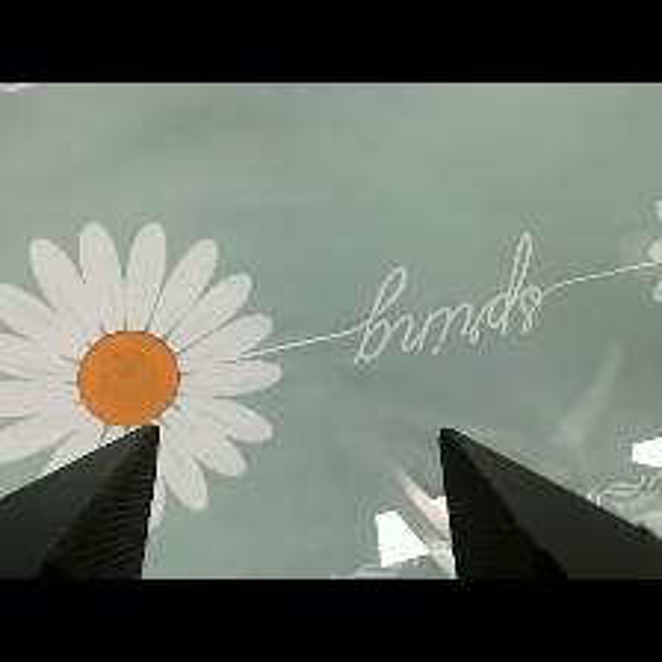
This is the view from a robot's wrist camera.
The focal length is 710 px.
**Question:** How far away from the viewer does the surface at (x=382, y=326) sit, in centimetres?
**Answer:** about 30.9 cm

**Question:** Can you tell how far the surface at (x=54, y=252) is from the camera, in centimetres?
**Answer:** about 25.7 cm

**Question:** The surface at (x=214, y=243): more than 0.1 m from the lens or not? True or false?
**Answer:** true

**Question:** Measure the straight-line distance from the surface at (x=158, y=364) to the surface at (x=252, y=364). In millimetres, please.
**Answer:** about 38 mm

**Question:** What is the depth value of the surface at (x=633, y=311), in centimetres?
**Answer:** about 35.6 cm

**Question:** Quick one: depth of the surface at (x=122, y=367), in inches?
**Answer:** about 10.7 in

